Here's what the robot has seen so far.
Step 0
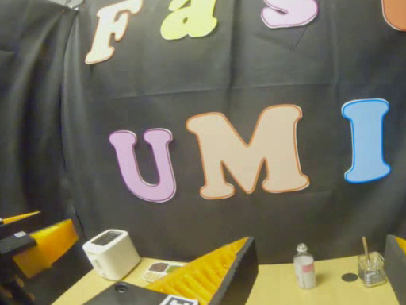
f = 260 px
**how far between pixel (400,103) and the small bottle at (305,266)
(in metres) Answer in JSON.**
{"result_m": 0.661}

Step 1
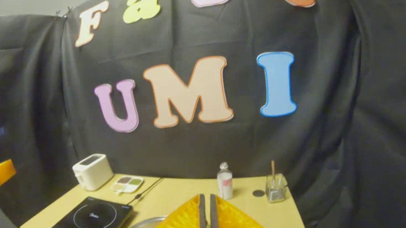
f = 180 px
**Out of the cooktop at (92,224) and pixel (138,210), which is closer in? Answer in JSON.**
{"result": "cooktop at (92,224)"}

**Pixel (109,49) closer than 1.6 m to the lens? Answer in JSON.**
{"result": true}

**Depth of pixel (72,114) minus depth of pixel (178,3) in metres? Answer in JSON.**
{"result_m": 0.162}

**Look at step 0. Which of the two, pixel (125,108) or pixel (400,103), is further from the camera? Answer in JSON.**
{"result": "pixel (125,108)"}

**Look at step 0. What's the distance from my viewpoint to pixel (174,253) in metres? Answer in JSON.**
{"result_m": 0.928}

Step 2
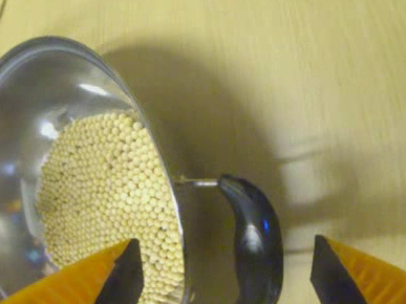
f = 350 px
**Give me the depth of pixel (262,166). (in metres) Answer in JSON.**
{"result_m": 0.210}

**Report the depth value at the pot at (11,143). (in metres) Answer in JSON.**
{"result_m": 0.297}

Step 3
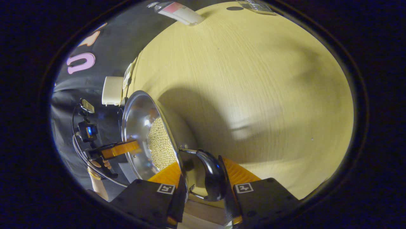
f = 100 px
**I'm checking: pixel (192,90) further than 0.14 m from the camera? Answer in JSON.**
{"result": true}

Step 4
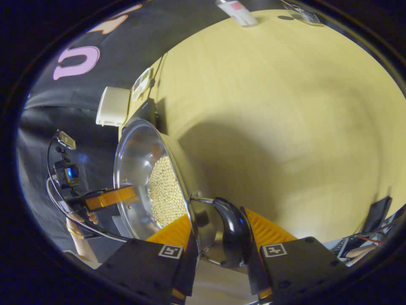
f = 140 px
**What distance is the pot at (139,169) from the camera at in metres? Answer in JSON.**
{"result_m": 0.259}

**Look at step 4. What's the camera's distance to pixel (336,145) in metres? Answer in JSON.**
{"result_m": 0.084}

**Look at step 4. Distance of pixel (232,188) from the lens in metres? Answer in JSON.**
{"result_m": 0.163}

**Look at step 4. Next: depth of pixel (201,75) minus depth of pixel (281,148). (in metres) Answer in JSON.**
{"result_m": 0.070}

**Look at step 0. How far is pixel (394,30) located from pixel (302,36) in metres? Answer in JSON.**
{"result_m": 0.312}

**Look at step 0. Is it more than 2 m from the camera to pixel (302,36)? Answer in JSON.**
{"result": false}

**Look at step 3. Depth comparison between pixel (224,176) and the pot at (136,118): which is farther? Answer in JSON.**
{"result": "pot at (136,118)"}

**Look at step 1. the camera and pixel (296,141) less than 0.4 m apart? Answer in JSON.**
{"result": false}

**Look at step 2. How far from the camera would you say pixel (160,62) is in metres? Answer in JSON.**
{"result_m": 0.246}

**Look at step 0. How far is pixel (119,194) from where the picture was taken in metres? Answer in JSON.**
{"result_m": 0.936}

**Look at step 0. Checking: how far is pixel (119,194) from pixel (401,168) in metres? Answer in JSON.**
{"result_m": 1.015}

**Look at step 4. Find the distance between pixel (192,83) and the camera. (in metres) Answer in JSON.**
{"result_m": 0.208}

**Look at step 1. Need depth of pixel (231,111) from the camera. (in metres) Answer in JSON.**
{"result_m": 0.744}

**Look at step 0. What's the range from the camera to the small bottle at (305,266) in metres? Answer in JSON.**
{"result_m": 0.647}

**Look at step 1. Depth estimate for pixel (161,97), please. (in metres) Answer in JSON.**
{"result_m": 0.772}

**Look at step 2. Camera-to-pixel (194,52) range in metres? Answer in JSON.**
{"result_m": 0.231}

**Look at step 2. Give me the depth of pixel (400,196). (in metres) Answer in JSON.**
{"result_m": 0.168}

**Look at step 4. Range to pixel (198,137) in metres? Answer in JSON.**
{"result_m": 0.199}

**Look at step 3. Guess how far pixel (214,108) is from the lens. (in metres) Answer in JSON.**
{"result_m": 0.155}

